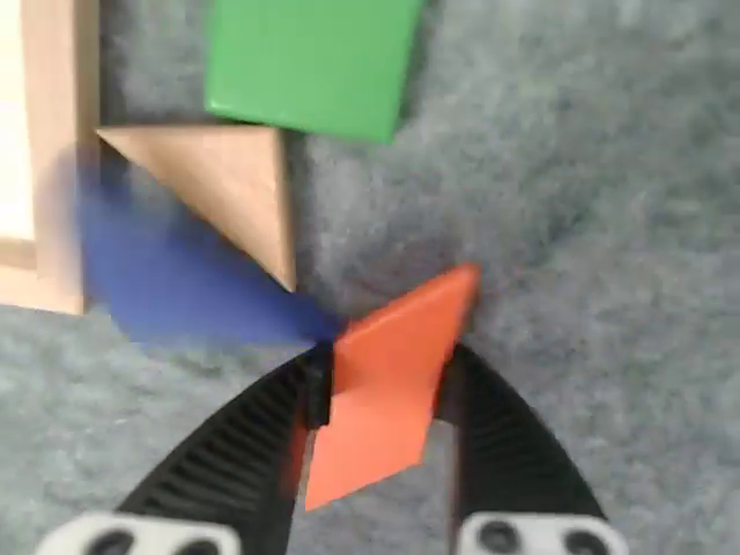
How much is the distance from the point at (583, 134) to the point at (361, 298), in inches? A rough figure will do. Number only.
Answer:
2
What's the camera's distance to the point at (513, 493), in inches? A rough figure will do. Number only.
Answer:
3
Check which of the point at (149, 354) and the point at (694, 120) is farther from the camera.
Answer:
point at (149, 354)
In this picture, how far from the camera is the point at (470, 157), in inches? A rough figure will do. Number only.
Answer:
4
the point at (184, 53) or the point at (361, 298) nearer to camera
Answer:
point at (184, 53)
